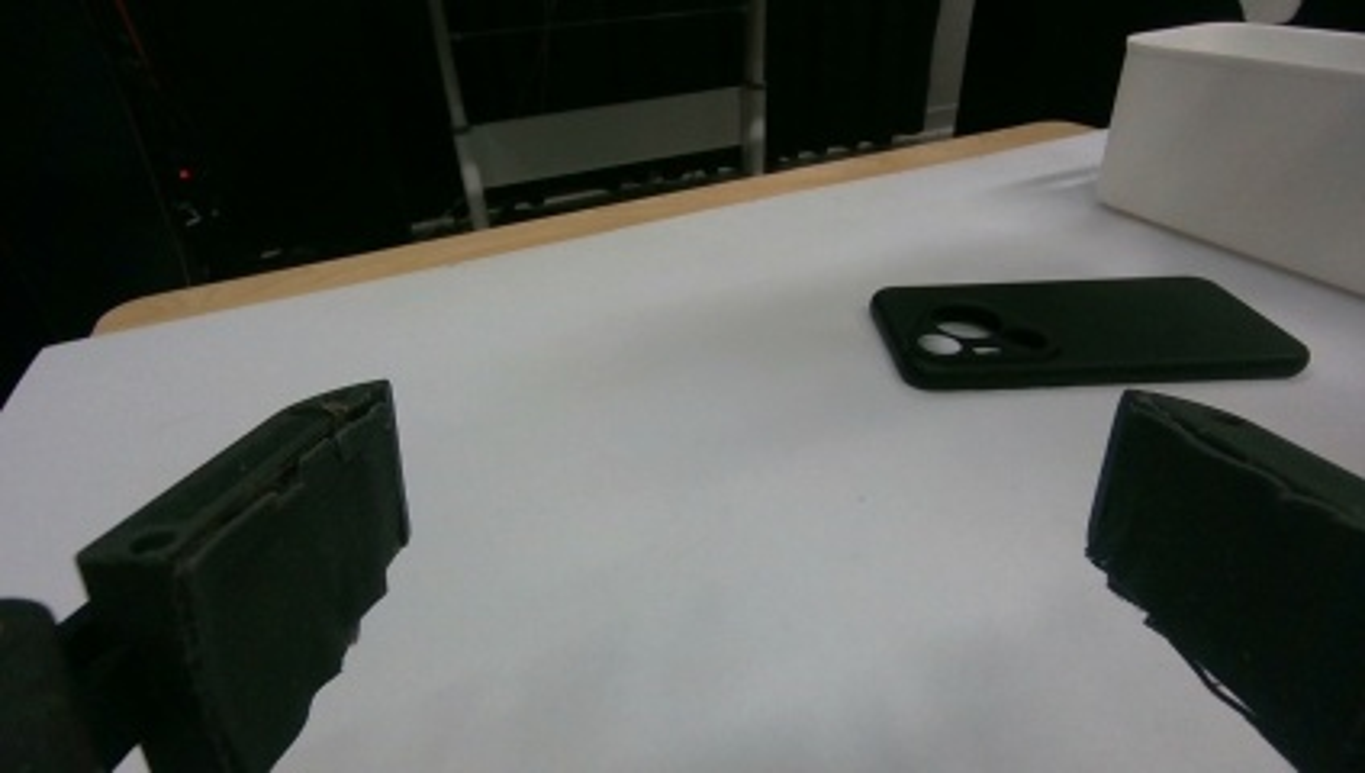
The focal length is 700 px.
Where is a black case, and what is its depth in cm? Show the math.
Pixel: (1086, 330)
Edge pixels: (884, 340), (1274, 325)
Apparent size = sqrt((1274 - 884)^2 + (340 - 325)^2) = 390 px
Physical size ≈ 16.6 cm
Distance = focal length * physical size / apparent size = 700 * 16.6 / 390 = 29.8 cm
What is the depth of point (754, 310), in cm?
34.5
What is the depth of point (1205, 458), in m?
0.074
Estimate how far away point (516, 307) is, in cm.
35.8
